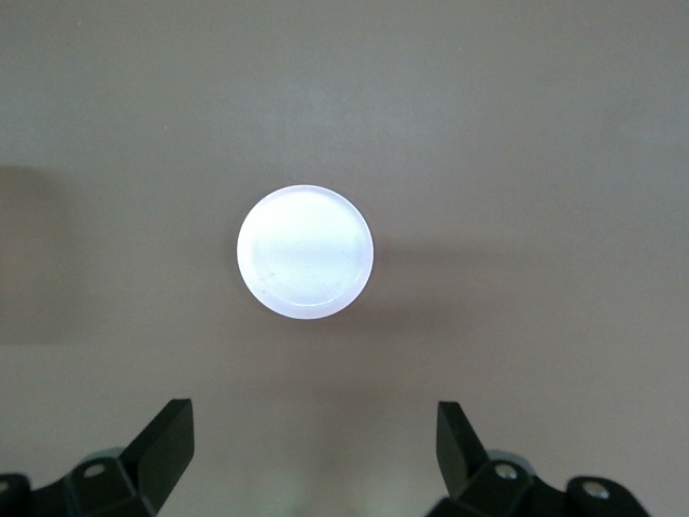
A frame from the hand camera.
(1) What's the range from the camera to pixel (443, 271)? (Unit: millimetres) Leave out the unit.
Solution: 587
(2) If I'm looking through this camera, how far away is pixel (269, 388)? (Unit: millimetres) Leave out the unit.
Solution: 625
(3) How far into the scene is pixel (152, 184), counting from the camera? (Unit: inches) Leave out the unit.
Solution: 22.4
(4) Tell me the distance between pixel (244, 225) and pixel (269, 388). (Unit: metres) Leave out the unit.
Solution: 0.248
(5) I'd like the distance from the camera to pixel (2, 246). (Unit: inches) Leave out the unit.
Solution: 23.1
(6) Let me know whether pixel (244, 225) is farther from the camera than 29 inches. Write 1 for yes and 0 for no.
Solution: 0
